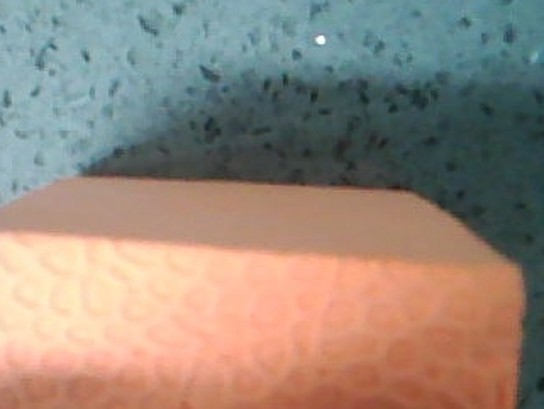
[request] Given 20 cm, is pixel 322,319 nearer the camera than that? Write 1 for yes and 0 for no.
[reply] 1
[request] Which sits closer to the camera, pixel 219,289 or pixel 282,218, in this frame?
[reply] Pixel 219,289 is nearer.
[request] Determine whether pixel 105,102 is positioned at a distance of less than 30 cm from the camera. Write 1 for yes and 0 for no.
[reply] 1
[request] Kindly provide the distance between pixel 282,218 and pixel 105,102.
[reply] Best guess: 5.1 cm.
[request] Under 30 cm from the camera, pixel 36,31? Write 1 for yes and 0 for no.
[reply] 1
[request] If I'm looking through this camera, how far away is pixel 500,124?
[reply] 14.7 cm.
